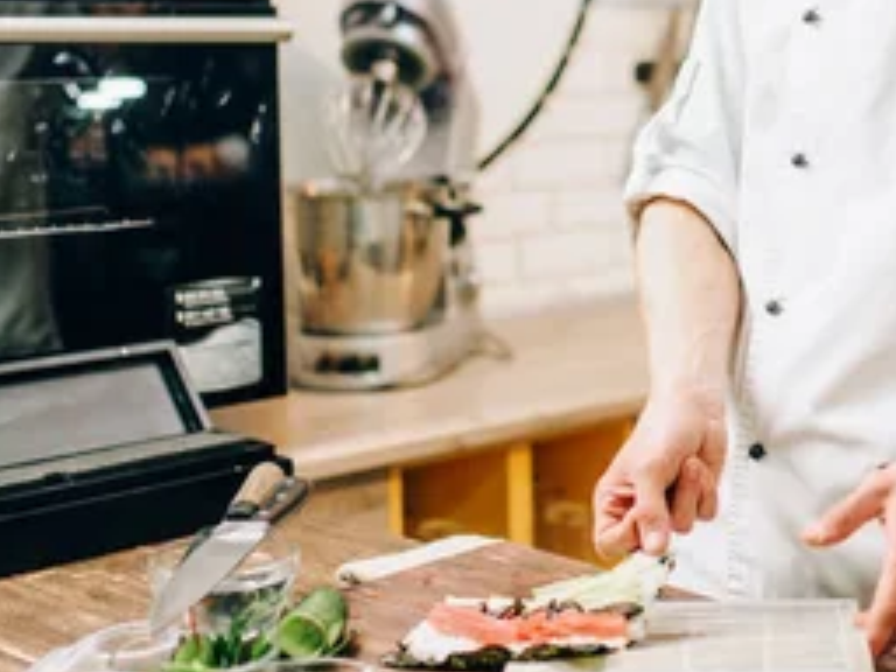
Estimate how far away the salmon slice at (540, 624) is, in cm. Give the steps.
Edge pixels: (426, 621), (629, 634)
Physical span: about 15.8 cm
Span in pixels = sqrt((629 - 426)^2 + (634 - 621)^2) = 203 px
Focal length: about 1870 px
Distance = focal length * physical span / span in pixels = 1870 * 15.8 / 203 = 145.5 cm
